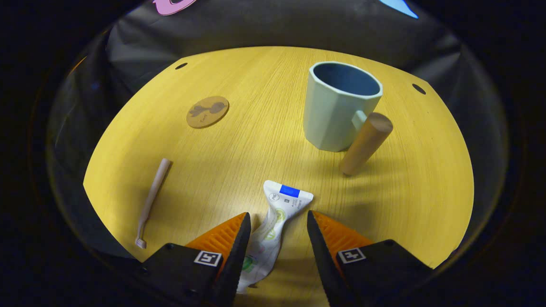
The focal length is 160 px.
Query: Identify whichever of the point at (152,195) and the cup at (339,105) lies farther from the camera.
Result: Between the point at (152,195) and the cup at (339,105), the one lying at greater depth is the point at (152,195).
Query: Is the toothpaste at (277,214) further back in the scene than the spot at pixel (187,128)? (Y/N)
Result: N.
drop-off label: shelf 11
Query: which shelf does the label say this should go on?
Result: the label says it goes on shelf 11.
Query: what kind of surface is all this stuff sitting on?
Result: it's all on a light yellowish wood-look surface.
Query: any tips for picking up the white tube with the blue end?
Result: grip it gently so you don't squeeze out whatever's inside.
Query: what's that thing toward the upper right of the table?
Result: a pale blue-green mug
